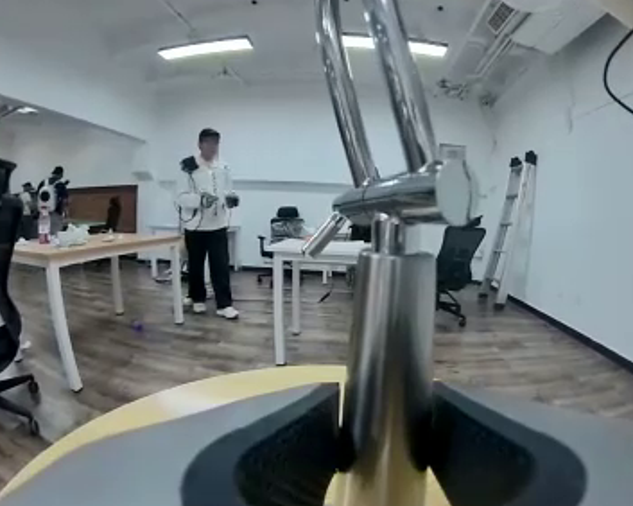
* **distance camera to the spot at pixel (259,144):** 4.20 meters
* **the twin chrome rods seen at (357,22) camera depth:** 2.69 meters
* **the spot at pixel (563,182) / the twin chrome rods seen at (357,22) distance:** 3.05 meters
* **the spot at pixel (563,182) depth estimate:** 1.99 meters
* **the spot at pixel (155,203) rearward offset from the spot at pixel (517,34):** 2.89 meters
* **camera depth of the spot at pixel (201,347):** 1.95 meters
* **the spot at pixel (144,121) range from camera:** 4.19 meters
